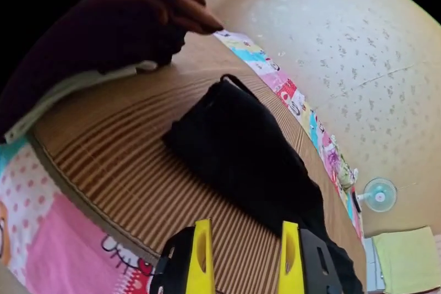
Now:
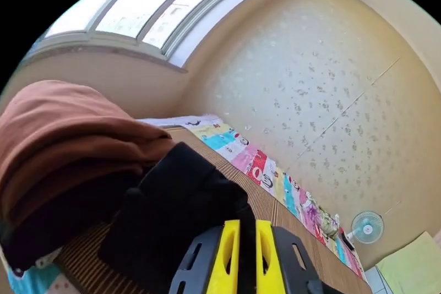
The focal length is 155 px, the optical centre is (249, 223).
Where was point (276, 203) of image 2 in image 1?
[301, 131]
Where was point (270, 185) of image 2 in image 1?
[297, 113]
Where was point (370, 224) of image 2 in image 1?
[384, 193]
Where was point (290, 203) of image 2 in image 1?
[314, 139]
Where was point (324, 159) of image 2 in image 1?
[357, 109]
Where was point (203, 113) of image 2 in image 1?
[233, 30]
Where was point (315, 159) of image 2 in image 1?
[348, 106]
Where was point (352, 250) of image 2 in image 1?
[359, 212]
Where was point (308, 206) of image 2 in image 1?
[330, 150]
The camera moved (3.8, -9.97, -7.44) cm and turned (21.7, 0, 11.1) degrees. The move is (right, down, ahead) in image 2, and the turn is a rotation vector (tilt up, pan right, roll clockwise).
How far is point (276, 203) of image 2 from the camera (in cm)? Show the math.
Match in image 1: (301, 131)
Lens distortion: too large to triangulate
Estimated depth ≈ 82.6 cm
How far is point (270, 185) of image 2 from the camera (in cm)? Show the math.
Match in image 1: (297, 113)
Lens distortion: too large to triangulate
Estimated depth ≈ 95.3 cm
